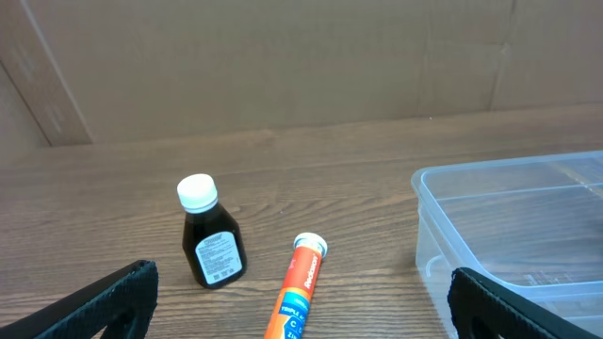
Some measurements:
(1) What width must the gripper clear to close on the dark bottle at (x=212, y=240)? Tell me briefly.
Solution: Measured across, the dark bottle at (x=212, y=240) comes to 0.046 metres.
